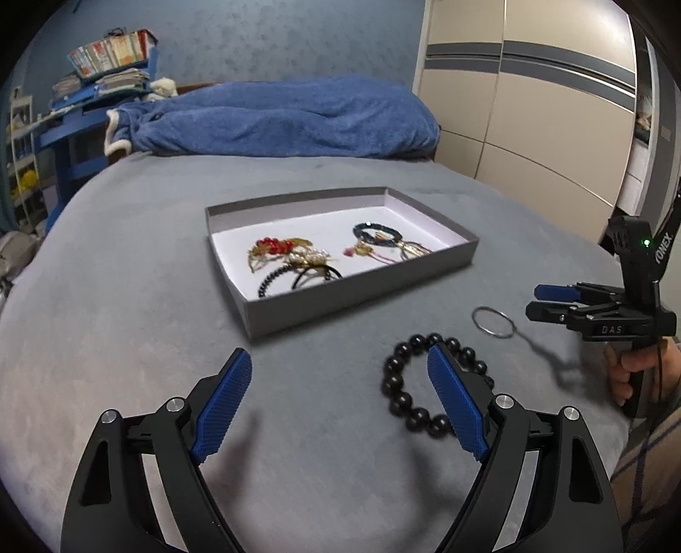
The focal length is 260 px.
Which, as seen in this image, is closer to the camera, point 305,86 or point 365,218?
point 365,218

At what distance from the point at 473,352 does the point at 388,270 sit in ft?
0.318

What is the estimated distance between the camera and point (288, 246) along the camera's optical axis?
28.1 cm

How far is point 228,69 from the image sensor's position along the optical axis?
3.843 feet

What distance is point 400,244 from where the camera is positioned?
1.064 feet

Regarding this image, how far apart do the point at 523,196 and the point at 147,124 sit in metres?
1.821

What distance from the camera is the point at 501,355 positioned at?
190mm

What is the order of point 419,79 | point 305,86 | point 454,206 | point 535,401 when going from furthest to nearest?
point 419,79
point 305,86
point 454,206
point 535,401

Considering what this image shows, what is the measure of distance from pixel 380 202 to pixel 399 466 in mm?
394

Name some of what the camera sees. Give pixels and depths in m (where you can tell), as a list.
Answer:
- blue blanket (272, 119): 0.838 m
- black bead bracelet (398, 398)
- thin silver bangle (494, 322)
- grey tray (362, 285): 0.211 m

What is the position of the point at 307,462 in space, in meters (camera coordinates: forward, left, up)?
(0.113, 0.018, -0.099)

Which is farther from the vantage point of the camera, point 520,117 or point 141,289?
point 520,117

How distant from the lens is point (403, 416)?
143 millimetres

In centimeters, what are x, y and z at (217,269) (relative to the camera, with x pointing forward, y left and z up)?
(24.6, 12.4, 0.8)

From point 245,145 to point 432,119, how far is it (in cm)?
82.8

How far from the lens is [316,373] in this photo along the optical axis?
0.165 m

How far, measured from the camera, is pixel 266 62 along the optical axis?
1240 millimetres

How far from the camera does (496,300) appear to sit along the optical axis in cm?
25.8
